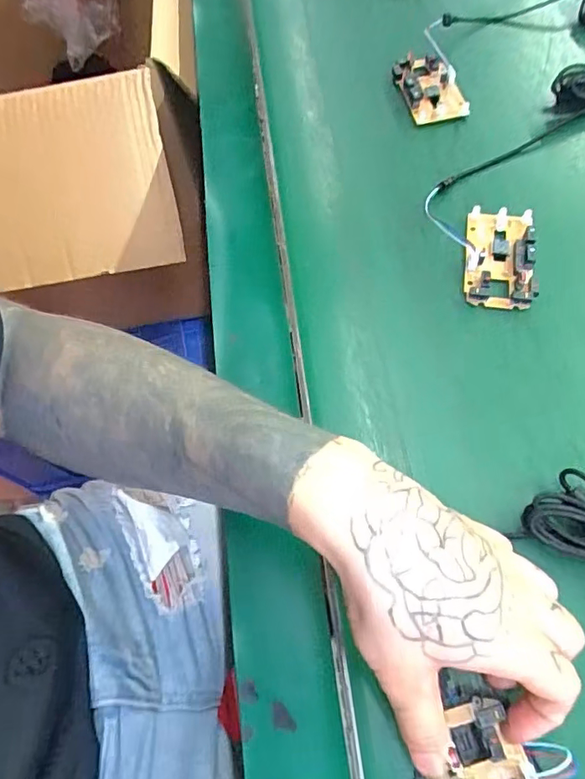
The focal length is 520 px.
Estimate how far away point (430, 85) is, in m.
0.433
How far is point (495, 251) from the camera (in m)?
0.352
